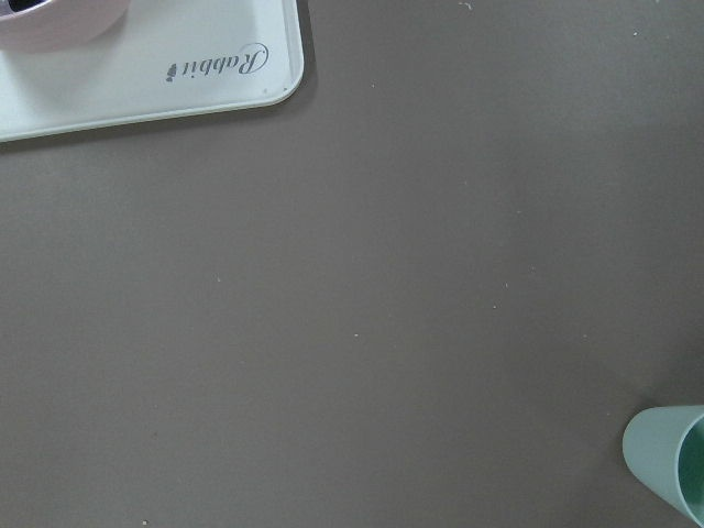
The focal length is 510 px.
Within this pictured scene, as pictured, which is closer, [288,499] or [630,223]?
[288,499]

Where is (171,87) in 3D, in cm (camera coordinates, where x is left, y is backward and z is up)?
(15.1, -42.6, 14.9)

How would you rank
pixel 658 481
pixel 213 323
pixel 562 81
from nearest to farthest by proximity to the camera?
pixel 658 481, pixel 213 323, pixel 562 81

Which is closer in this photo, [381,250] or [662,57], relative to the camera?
[381,250]

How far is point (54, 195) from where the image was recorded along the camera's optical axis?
1.353 feet

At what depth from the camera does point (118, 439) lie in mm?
377

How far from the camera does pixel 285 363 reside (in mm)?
386

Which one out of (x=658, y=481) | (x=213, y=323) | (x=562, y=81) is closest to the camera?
(x=658, y=481)

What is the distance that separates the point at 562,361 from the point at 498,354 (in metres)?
0.048

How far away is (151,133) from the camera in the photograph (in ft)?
1.383

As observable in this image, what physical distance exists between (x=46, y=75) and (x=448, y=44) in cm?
34.0

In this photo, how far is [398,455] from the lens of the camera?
37.3 centimetres

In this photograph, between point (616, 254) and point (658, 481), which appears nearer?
point (658, 481)

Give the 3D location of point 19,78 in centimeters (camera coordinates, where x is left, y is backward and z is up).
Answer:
(28.1, -42.9, 15.9)

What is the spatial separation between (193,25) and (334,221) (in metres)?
0.212

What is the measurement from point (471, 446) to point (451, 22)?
0.346 m

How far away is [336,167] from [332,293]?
0.336 ft

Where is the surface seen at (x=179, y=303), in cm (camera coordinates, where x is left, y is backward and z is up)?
(13.3, -39.5, -2.8)

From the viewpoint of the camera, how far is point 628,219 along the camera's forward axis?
0.404 metres

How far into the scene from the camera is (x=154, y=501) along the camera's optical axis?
369 millimetres

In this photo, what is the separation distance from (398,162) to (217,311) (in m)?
0.186

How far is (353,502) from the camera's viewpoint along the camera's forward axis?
14.45 inches

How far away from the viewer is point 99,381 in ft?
1.262
